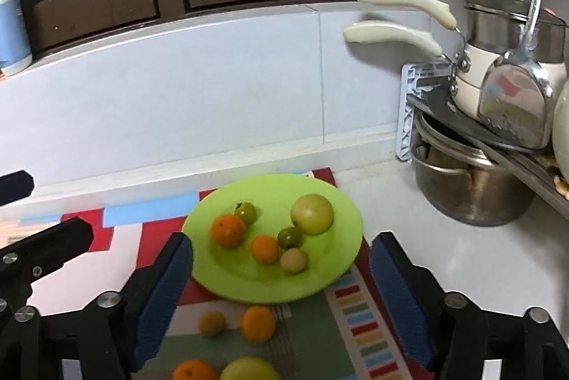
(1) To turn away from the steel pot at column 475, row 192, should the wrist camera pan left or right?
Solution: Left
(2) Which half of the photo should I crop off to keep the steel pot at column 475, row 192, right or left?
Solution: Left
